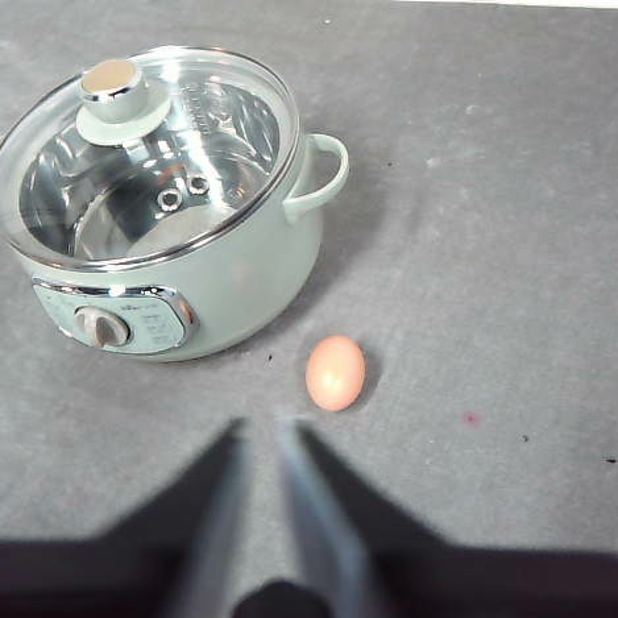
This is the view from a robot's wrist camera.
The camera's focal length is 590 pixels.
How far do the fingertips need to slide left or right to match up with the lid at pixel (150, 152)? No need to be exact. left: 11 cm
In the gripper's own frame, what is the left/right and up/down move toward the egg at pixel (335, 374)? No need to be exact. right: 4 cm, then down: 12 cm
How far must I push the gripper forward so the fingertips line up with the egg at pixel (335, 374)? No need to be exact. 27 cm
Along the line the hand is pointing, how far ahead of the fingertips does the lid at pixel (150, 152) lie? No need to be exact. 43 cm
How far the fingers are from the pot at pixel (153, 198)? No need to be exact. 45 cm
